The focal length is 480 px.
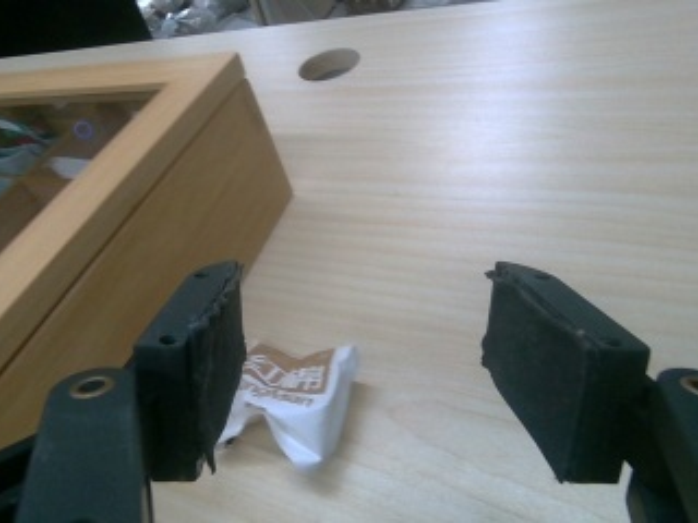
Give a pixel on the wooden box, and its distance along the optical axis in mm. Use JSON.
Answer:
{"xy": [79, 251], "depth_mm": 148}

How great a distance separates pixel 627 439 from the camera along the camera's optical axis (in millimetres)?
72

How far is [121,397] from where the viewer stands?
2.43 inches

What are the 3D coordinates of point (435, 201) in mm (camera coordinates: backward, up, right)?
(-246, 31, 44)

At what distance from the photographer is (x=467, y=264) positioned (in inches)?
8.47

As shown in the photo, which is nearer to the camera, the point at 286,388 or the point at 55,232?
the point at 55,232

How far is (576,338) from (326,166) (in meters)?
0.23

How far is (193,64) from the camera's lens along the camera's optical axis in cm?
21.3

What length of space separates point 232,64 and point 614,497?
0.22m

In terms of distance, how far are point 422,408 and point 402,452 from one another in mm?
18

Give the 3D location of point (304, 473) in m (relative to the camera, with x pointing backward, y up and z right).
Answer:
(-0.170, -0.077, -0.016)

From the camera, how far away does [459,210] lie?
23.8cm

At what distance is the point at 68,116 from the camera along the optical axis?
241 mm

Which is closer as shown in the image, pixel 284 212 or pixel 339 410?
pixel 339 410

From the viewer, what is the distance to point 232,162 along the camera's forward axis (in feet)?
0.71

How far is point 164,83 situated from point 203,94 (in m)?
0.03

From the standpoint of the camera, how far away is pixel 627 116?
257 millimetres
